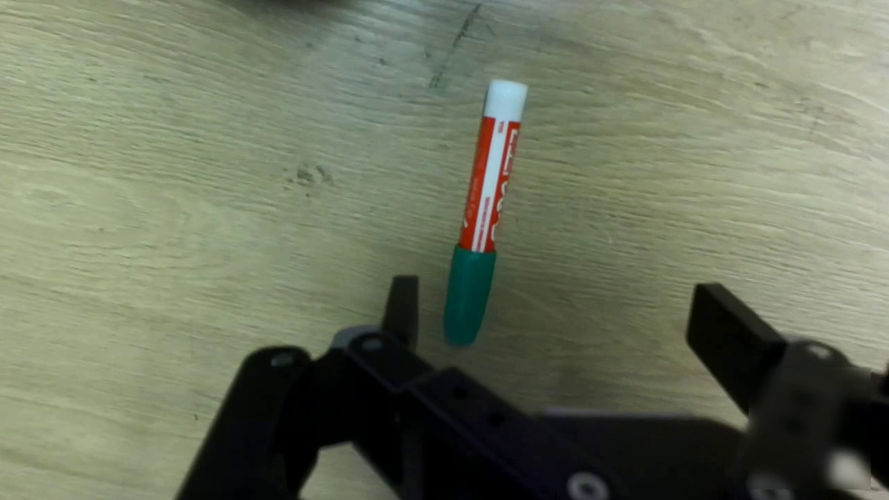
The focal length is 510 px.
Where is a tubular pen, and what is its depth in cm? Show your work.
Position in the image: (474, 259)
Edges: (458, 344), (507, 80)
Size in pixels = sqrt((507 - 458)^2 + (344 - 80)^2) = 269 px
Physical size: about 13.3 cm
Distance from the camera = focal length * physical size / size in pixels = 510 * 13.3 / 269 = 25.2 cm
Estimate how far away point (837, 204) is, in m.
0.262
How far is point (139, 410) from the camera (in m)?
0.265
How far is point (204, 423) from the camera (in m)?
0.266
